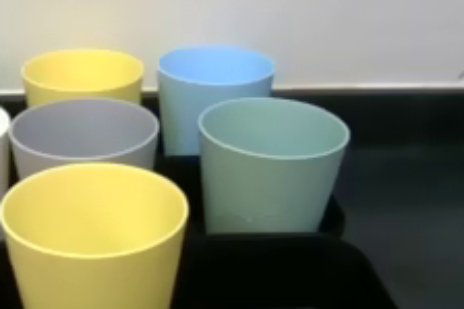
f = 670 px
**Question:** Mirror this picture across its vertical midline: is the yellow cup @ x=92, y=216 now right or left of centre?
**Answer:** right

**Question:** Moving from the teal cup @ x=272, y=137 to the yellow cup @ x=92, y=216, does the horizontal pixel coordinate increase?
**Answer:** no

**Question:** If rows were numbered upward starting from the bottom edge, which of the teal cup @ x=272, y=137 or the yellow cup @ x=92, y=216 would be in a higher-numbered row?
**Answer:** the teal cup

